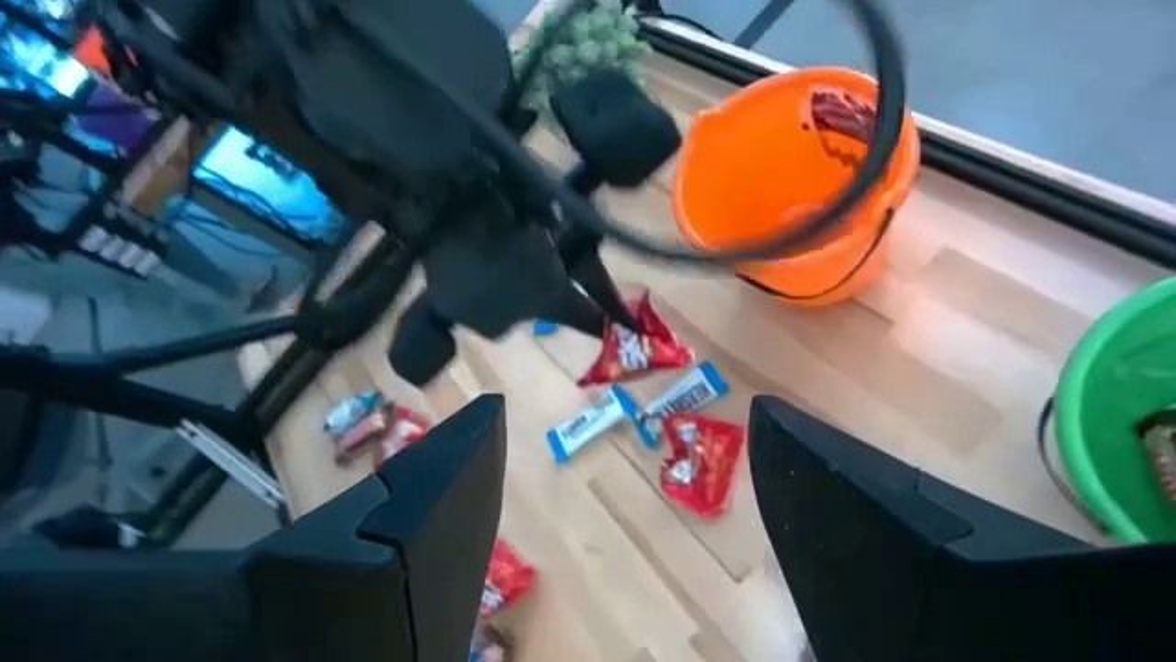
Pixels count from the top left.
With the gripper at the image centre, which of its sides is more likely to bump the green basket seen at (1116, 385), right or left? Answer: right
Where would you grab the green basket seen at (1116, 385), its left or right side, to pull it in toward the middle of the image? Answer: left
